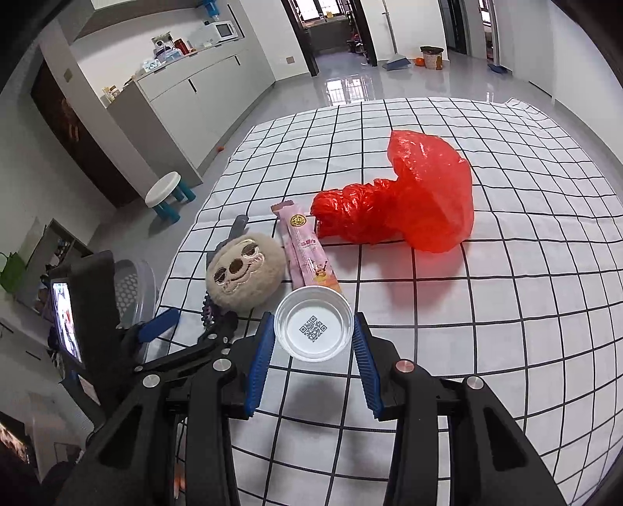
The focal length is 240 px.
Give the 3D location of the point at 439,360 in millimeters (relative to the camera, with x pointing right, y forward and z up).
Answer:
(90, 143, -67)

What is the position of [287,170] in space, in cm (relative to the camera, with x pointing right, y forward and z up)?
(-3.5, 31.7, 13.4)

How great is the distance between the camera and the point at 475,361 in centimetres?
13.2

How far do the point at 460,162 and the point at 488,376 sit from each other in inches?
6.32

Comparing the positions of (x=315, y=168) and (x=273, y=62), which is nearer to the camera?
(x=315, y=168)

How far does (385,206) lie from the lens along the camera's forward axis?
177 mm

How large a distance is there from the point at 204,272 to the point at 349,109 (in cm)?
38.7

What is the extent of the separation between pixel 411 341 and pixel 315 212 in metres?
0.136

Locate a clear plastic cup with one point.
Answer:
[314, 329]

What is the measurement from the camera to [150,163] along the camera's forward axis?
3.944ft

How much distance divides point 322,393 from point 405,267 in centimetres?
12.0

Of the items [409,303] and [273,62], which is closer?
[409,303]

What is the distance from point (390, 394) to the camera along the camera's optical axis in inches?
2.62

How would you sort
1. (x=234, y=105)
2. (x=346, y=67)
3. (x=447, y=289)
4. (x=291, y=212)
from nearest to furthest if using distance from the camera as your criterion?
(x=447, y=289), (x=291, y=212), (x=234, y=105), (x=346, y=67)

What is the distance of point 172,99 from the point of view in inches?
38.90

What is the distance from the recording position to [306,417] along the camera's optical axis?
0.148 m

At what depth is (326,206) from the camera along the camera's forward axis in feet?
0.665

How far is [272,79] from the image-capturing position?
227.2 cm
